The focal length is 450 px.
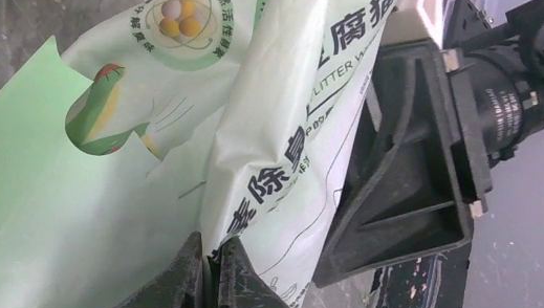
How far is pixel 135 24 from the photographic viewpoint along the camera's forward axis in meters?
0.170

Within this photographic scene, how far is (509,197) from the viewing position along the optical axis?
1.827ft

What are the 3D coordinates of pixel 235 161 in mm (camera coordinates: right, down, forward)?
(-10, 2, 121)

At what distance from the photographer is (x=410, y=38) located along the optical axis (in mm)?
219

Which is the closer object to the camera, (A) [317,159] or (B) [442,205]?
(A) [317,159]

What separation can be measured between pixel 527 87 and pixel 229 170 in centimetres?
19.6

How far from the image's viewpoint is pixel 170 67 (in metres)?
0.168

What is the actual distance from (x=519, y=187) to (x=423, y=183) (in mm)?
411

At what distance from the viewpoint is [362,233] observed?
0.234 m

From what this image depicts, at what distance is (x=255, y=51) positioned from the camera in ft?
0.398

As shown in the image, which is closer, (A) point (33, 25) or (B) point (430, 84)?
(B) point (430, 84)

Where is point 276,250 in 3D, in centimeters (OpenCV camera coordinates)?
(0.1, 3.3, 15.4)

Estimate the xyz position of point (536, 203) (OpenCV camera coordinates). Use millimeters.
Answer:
(334, 64, 594)

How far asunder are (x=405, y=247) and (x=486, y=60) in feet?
0.356

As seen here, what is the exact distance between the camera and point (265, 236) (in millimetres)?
148

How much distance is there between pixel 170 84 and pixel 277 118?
63mm

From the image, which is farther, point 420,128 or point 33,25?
point 33,25

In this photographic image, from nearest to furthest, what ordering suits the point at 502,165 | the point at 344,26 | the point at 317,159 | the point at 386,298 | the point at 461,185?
the point at 344,26 < the point at 317,159 < the point at 461,185 < the point at 386,298 < the point at 502,165

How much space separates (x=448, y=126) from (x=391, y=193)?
0.041m

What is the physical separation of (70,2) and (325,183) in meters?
0.218

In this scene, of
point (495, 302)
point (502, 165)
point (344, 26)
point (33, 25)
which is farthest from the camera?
point (502, 165)

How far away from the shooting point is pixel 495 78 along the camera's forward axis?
0.805 feet

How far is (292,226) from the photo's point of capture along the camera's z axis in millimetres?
156
